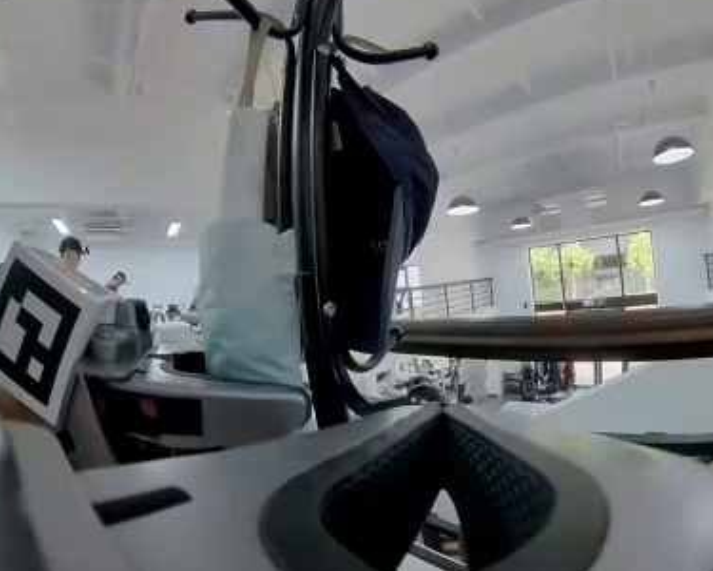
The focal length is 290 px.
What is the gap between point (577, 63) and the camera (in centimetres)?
215.9

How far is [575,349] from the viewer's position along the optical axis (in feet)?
1.202

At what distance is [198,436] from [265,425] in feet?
0.118

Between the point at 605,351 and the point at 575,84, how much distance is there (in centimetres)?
410.6

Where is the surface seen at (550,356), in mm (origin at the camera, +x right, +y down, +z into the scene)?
(316, 127, 400)

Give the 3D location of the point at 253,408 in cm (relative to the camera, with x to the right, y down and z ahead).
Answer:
(-5.6, 6.3, 14.9)

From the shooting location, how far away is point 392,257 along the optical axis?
0.681 ft

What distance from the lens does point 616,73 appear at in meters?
2.010

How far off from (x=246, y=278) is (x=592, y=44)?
404.0 centimetres

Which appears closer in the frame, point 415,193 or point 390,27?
point 415,193

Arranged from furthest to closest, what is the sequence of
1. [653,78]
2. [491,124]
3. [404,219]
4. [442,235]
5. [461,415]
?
1. [442,235]
2. [491,124]
3. [653,78]
4. [404,219]
5. [461,415]

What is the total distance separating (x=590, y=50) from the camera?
1922mm

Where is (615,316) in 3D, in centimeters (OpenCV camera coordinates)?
(40.3, 5.7, 33.4)

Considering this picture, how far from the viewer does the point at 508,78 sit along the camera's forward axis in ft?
9.013

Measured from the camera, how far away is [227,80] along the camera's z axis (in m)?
2.981

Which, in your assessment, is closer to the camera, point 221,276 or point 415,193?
point 221,276

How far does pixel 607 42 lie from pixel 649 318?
3788mm

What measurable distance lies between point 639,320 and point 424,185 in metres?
0.399

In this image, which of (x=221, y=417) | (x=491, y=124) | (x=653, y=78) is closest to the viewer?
(x=221, y=417)

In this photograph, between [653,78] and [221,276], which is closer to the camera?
[221,276]

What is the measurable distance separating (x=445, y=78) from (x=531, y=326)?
3786 millimetres

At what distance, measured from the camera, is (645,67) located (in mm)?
1730

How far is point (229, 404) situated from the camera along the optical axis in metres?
0.144
